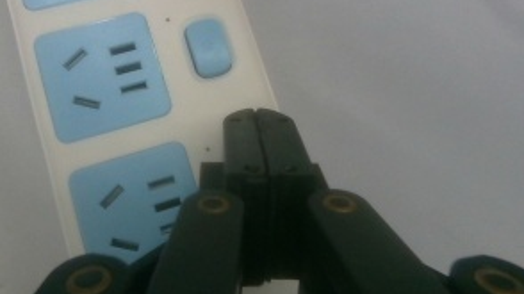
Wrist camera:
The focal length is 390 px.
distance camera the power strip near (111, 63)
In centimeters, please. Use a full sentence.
The power strip near (111, 63) has a depth from the camera of 11.5 centimeters.

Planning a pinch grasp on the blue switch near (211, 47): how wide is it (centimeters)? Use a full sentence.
The real width of the blue switch near (211, 47) is roughly 1.2 centimeters.

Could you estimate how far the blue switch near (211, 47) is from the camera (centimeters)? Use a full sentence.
The distance from the camera to the blue switch near (211, 47) is 11.8 centimeters.

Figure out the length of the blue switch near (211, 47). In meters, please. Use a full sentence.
Judging from the image, the blue switch near (211, 47) is about 0.018 meters long.

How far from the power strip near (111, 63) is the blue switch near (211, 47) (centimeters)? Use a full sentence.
The straight-line distance between the blue switch near (211, 47) and the power strip near (111, 63) is 3.0 centimeters.

